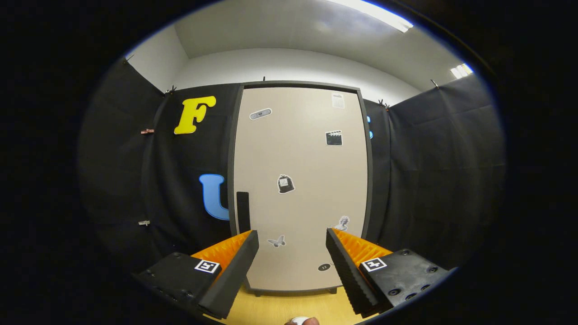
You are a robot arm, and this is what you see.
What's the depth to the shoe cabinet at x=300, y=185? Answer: 29.7 centimetres
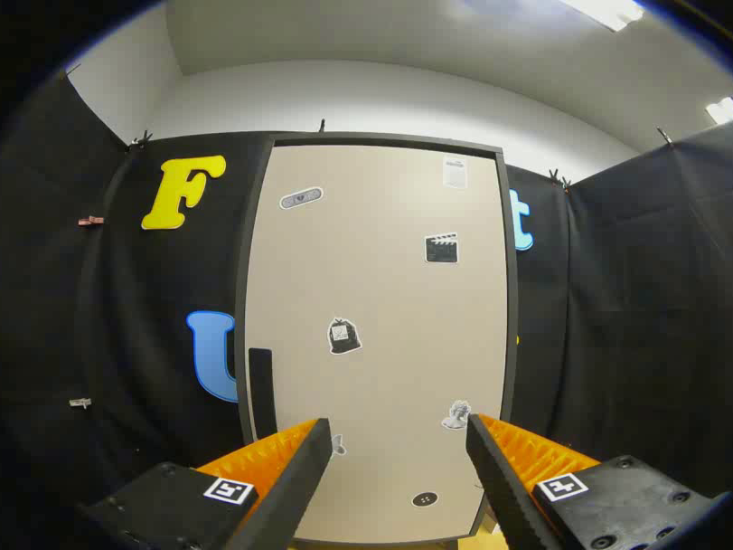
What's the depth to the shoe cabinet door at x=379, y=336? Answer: 30.1 centimetres
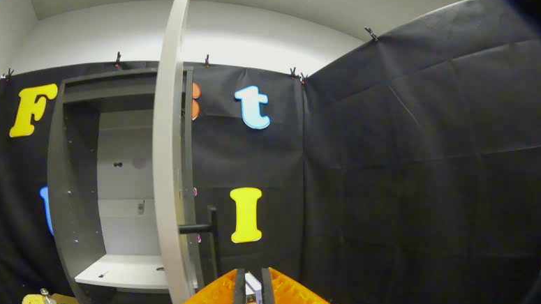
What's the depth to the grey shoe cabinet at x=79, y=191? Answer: 47.6 centimetres
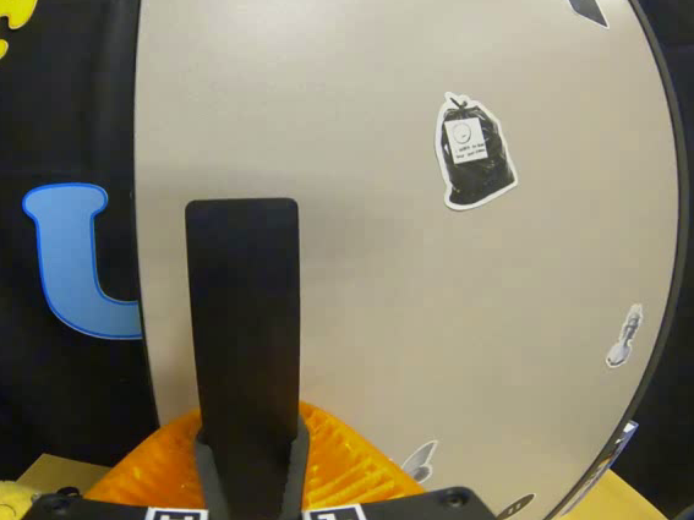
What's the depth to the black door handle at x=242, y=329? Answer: 10.0 centimetres
